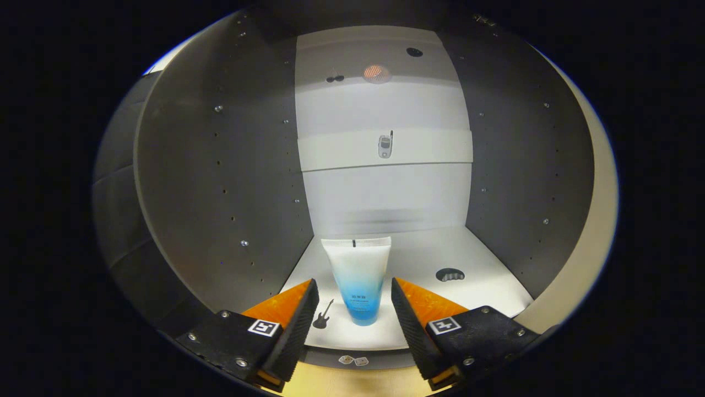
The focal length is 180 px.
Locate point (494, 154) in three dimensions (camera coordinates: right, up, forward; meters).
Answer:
(0.225, 0.096, 0.221)

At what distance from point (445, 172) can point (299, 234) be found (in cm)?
30.7

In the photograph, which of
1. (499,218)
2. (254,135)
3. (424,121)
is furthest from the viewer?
(424,121)

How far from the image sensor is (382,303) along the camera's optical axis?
7.59 inches

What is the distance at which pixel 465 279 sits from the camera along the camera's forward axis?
205 millimetres

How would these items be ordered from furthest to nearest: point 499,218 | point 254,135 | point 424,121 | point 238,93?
point 424,121
point 499,218
point 254,135
point 238,93

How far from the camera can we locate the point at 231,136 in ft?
0.464

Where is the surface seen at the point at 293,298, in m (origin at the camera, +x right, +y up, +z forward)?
(-0.045, -0.075, 0.106)

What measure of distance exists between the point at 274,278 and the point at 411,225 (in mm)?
281

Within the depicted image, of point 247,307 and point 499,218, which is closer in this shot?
point 247,307

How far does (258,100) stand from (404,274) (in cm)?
35.3

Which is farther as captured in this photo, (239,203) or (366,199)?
(366,199)

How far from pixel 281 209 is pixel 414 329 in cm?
24.3

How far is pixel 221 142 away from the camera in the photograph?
12.8 cm

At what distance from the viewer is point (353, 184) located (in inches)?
13.41

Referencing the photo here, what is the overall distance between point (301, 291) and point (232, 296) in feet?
0.278

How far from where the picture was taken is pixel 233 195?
0.152 meters

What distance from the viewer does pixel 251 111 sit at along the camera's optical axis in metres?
0.168

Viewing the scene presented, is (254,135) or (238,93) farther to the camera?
(254,135)

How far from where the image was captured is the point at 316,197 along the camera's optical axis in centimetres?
35.5

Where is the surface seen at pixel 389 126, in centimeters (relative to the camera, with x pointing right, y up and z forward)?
(5.9, 16.7, 30.0)

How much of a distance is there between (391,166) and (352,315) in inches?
11.02

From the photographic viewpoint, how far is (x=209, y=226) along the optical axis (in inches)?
4.57
